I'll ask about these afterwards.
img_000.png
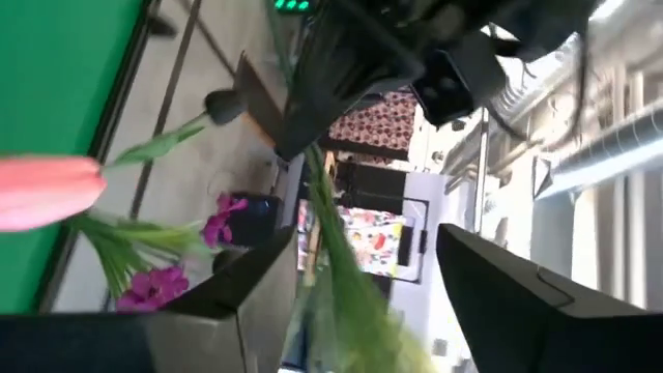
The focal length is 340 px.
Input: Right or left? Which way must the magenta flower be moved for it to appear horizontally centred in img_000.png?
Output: right
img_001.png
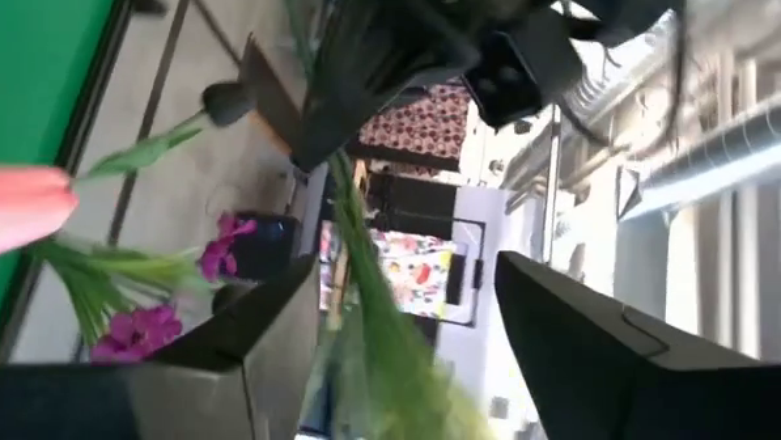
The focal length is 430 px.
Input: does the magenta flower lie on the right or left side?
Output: left
